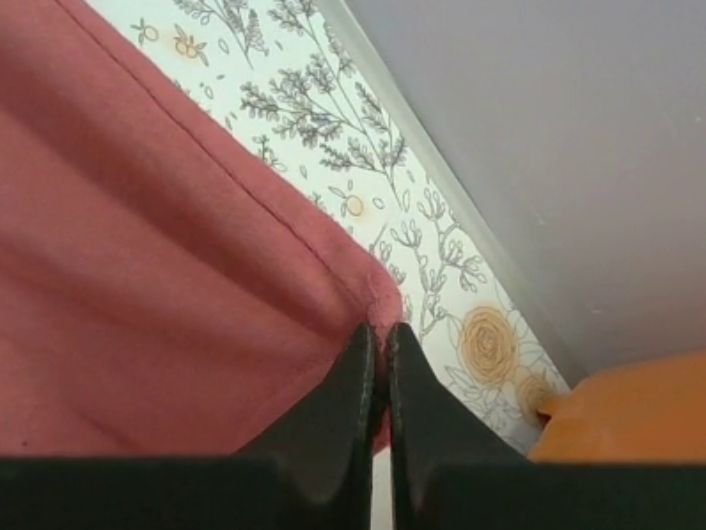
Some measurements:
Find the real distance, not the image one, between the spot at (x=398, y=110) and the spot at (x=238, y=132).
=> About 0.092 m apart.
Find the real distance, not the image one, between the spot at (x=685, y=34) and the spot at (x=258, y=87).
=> About 0.175 m apart.
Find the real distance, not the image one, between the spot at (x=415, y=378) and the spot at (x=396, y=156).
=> About 0.232 m apart.
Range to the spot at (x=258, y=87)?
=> About 0.294 m from the camera.
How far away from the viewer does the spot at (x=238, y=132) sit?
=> I'd estimate 0.283 m.
